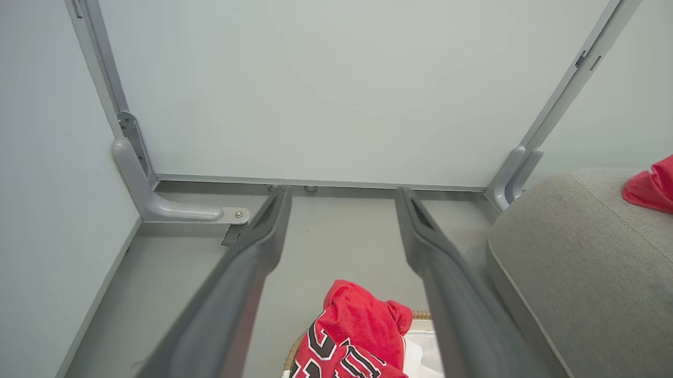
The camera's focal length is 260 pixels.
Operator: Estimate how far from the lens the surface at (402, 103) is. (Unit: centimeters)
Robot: 58 centimetres
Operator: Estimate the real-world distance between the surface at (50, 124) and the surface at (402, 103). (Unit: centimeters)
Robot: 58 centimetres
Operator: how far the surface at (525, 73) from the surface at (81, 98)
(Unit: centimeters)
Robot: 84 centimetres
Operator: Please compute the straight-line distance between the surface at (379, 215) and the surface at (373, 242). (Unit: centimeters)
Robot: 11 centimetres
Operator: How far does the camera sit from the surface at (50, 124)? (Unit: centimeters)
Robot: 29 centimetres
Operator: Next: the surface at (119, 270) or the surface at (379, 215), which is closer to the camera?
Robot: the surface at (119, 270)
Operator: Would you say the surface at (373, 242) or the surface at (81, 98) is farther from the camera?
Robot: the surface at (373, 242)
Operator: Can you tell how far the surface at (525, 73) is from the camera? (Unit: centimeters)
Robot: 58 centimetres
